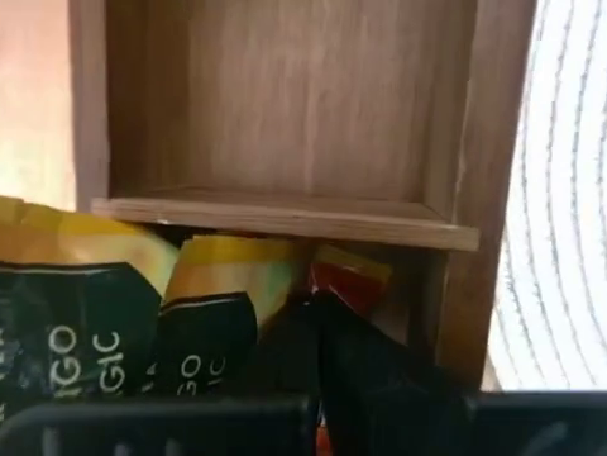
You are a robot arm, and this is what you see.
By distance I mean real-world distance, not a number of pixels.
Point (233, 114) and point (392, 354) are 0.072 m apart.
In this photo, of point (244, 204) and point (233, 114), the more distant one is point (233, 114).
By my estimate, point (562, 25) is 0.100 m from the camera.
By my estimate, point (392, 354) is 0.070 m from the camera.
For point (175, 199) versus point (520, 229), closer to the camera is point (175, 199).
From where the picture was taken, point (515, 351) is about 0.113 m away.
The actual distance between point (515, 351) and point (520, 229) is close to 0.033 m.
